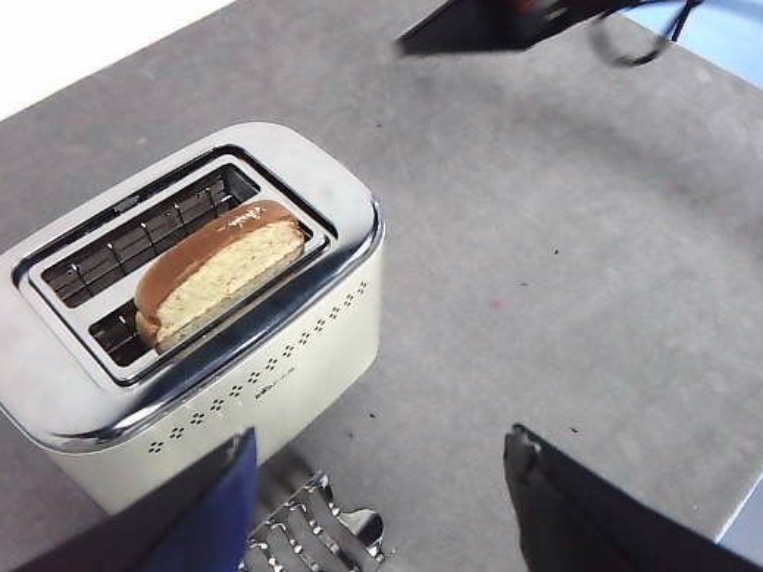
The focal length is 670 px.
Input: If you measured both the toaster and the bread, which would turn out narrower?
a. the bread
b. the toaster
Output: a.
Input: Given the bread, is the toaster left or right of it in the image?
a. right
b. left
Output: b.
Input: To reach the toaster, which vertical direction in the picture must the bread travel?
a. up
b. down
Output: b.
